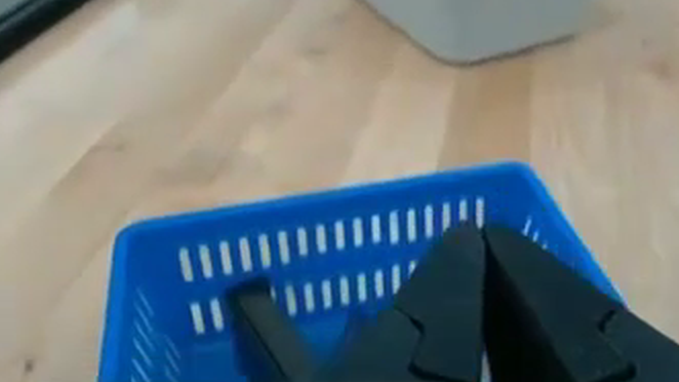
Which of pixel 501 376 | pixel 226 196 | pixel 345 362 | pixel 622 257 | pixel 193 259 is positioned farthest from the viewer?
pixel 226 196

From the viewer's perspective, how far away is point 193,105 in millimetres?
414

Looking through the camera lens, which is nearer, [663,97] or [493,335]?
[493,335]

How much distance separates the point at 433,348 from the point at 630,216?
28.3cm

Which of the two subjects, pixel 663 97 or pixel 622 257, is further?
pixel 663 97

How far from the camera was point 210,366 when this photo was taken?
0.871 feet

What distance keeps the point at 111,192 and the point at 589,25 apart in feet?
1.153

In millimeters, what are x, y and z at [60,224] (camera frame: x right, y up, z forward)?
(-131, -15, 334)

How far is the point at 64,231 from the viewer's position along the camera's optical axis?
1.089 feet

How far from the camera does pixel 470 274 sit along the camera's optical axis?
0.084 meters

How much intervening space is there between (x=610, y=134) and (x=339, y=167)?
0.158 metres

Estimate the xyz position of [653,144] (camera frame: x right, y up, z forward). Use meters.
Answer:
(0.178, 0.026, 0.359)

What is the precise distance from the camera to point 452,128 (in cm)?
38.1

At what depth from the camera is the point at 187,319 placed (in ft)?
0.860

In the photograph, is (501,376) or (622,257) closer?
(501,376)

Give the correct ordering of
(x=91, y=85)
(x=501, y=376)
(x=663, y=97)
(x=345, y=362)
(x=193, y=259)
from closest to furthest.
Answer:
1. (x=345, y=362)
2. (x=501, y=376)
3. (x=193, y=259)
4. (x=663, y=97)
5. (x=91, y=85)

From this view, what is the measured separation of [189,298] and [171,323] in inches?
0.41

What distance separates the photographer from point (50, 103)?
0.423 m

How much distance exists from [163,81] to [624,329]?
0.405 m

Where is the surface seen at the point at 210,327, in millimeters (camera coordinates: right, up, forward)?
(-48, -51, 268)

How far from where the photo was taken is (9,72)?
45.4cm

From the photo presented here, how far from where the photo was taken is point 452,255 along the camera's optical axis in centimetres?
9.1

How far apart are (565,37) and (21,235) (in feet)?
1.190
